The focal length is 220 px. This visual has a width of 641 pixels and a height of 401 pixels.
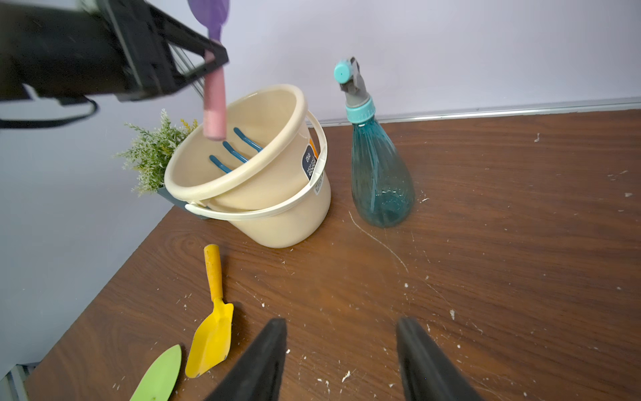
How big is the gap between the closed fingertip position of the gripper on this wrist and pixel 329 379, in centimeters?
22.0

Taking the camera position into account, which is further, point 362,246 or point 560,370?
point 362,246

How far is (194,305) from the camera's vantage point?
39.7cm

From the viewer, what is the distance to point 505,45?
352 millimetres

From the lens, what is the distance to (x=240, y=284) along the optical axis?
39.1 cm

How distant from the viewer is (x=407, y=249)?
32.6 cm

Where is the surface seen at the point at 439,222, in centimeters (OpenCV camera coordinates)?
(16.1, 3.0, 33.5)

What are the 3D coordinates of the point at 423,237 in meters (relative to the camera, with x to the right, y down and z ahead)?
(0.135, 0.049, 0.330)

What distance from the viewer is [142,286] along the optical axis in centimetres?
47.6

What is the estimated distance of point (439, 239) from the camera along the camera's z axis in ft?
1.05

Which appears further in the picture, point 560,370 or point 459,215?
point 459,215

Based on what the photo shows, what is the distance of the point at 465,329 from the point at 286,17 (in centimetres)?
57.9

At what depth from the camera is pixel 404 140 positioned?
1.562 ft

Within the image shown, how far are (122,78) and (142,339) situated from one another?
16.10 inches

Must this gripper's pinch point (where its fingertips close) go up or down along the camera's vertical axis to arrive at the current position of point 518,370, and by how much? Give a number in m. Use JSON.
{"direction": "down", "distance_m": 0.101}

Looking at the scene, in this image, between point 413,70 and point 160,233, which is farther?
point 160,233

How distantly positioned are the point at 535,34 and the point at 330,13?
330 millimetres

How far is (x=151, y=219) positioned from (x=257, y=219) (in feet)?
1.79

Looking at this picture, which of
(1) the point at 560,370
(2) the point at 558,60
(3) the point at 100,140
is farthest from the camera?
(3) the point at 100,140

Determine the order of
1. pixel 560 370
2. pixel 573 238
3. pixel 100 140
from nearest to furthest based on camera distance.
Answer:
1. pixel 560 370
2. pixel 573 238
3. pixel 100 140

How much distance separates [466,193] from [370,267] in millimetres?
185

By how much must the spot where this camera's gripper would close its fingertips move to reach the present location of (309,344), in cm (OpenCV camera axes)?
(-2.9, 12.4, 19.8)

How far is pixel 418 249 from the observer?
0.32 meters

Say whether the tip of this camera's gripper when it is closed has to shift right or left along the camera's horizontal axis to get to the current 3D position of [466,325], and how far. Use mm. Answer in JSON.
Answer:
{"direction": "right", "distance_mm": 150}

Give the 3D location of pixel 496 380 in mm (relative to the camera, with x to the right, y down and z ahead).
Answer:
(159, 162, 216)

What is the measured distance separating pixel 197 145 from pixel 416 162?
0.39 m

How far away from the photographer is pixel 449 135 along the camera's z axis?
0.44 m
